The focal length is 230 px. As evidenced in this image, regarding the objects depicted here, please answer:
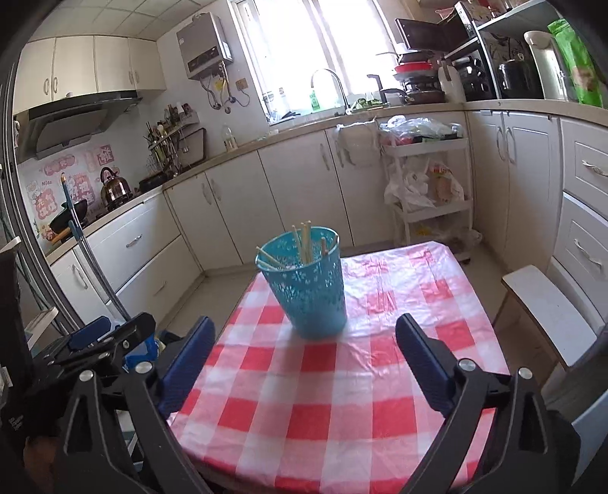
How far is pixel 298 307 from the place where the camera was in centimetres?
34.0

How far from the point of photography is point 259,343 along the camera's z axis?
40.6 centimetres

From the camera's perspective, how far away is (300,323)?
0.37 metres

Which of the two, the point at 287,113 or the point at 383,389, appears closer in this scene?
the point at 383,389

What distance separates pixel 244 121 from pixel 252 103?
0.498 feet

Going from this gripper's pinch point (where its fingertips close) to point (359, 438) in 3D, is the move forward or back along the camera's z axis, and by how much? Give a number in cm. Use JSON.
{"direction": "forward", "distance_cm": 8.2}

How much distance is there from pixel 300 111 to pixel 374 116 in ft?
2.62

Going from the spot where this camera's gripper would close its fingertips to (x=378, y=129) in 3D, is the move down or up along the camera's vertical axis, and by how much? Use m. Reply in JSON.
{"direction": "up", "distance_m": 0.560}

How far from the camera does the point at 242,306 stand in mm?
519

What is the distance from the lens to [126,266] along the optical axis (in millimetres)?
1010

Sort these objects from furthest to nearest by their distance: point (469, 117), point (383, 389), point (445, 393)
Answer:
point (469, 117) > point (383, 389) > point (445, 393)

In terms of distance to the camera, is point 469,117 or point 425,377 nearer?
point 425,377

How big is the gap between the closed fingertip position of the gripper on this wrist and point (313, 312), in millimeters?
222

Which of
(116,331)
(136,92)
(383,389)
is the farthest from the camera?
(136,92)

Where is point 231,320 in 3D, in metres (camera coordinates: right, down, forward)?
(-0.163, 0.146, 0.484)

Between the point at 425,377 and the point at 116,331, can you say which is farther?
the point at 116,331

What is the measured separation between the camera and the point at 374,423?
8.84 inches

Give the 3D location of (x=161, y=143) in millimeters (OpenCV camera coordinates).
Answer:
(-1214, -935, 1537)

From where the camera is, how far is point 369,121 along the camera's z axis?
93.2 centimetres

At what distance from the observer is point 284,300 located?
0.34 meters

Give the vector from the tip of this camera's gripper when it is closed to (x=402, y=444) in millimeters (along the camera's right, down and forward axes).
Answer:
(110, 182, 55)

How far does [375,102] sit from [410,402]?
126.0cm

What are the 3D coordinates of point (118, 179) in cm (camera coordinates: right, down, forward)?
(-129.2, -51.7, 117.1)

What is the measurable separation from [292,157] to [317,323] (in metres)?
0.98

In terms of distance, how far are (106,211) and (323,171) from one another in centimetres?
146.9

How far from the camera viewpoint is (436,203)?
90.4 cm

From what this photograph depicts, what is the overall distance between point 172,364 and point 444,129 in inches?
39.59
